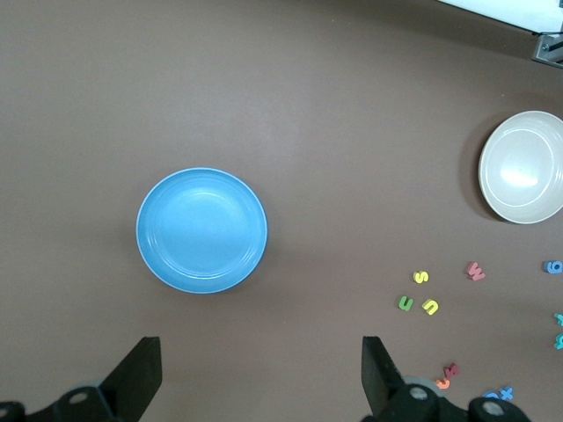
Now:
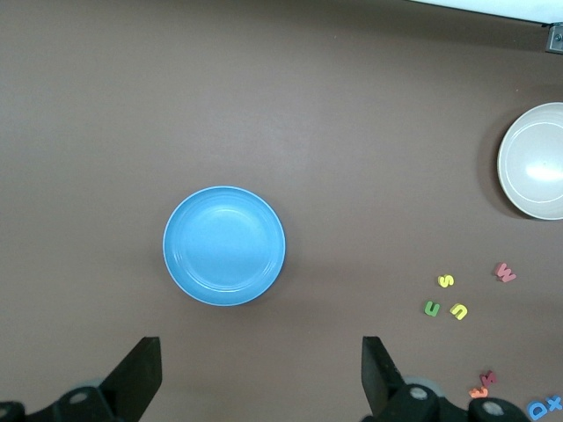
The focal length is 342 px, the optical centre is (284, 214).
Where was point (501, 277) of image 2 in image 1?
[472, 275]
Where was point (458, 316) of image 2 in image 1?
[429, 312]
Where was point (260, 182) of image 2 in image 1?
[245, 166]
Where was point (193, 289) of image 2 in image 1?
[167, 275]
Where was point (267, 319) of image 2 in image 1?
[243, 308]
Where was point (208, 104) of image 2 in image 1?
[194, 78]
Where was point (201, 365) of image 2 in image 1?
[171, 353]
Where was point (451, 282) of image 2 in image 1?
[426, 278]
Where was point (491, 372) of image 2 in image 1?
[454, 365]
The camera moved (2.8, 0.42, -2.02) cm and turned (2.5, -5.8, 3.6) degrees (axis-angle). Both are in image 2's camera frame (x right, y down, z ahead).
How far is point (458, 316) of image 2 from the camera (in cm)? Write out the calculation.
In image 1: (429, 312)
Lens distortion: small
With the camera's turn undone = (429, 312) rotated by (-2.5, 5.8, -3.6) degrees = (481, 323)
Shift in x = 481 - 458 = 23 px
Pixels from centre = 481 - 284 = 197 px
Depth = (focal length · move right - pixels from centre · move ahead) / shift = (342 · 2.8 - 197 · (-2.02)) / 23 = (957.6 - (-397.94)) / 23 = 1355.54 / 23 = 58.9 cm
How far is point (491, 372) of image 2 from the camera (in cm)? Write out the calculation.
In image 1: (454, 365)
Lens distortion: small
With the camera's turn undone = (454, 365) rotated by (-2.5, 5.8, -3.6) degrees = (514, 380)
Shift in x = 514 - 491 = 23 px
Pixels from centre = 514 - 284 = 230 px
Depth = (focal length · move right - pixels from centre · move ahead) / shift = (342 · 2.8 - 230 · (-2.02)) / 23 = (957.6 - (-464.6)) / 23 = 1422.2 / 23 = 61.8 cm
